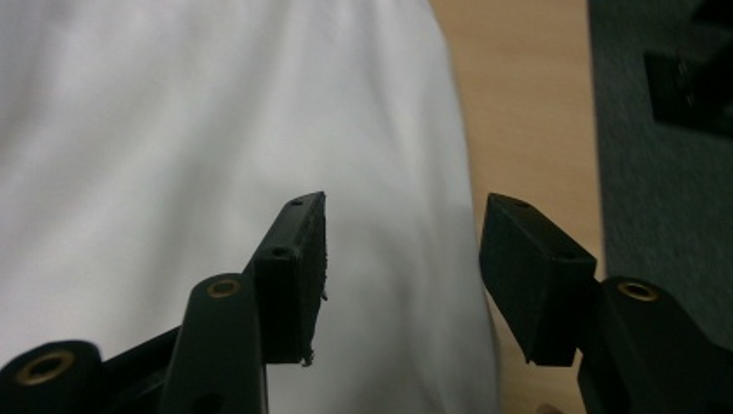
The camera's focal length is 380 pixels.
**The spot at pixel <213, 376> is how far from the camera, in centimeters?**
roughly 5.0 centimeters

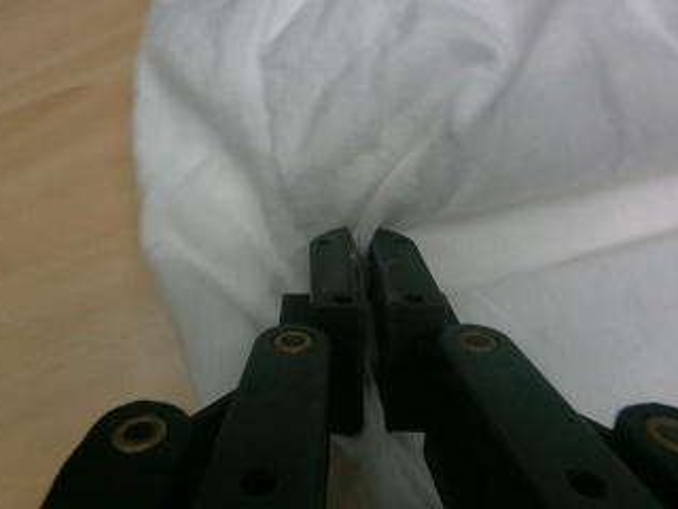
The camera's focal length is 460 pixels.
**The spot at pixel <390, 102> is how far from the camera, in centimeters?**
roughly 12.3 centimeters

